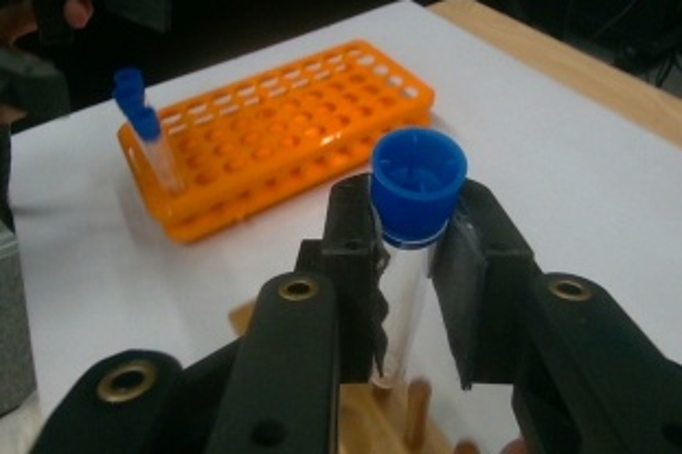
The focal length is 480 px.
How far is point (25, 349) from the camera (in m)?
1.022
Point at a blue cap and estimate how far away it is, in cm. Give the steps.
Pixel: (419, 159)
Endpoints: (418, 128), (418, 246)
Size in the image = 246 - 128 = 118 px
True size: about 2.1 cm
Distance = focal length * true size / size in the image = 480 * 2.1 / 118 = 8.5 cm
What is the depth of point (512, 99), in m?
0.469
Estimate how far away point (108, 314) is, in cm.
32.1
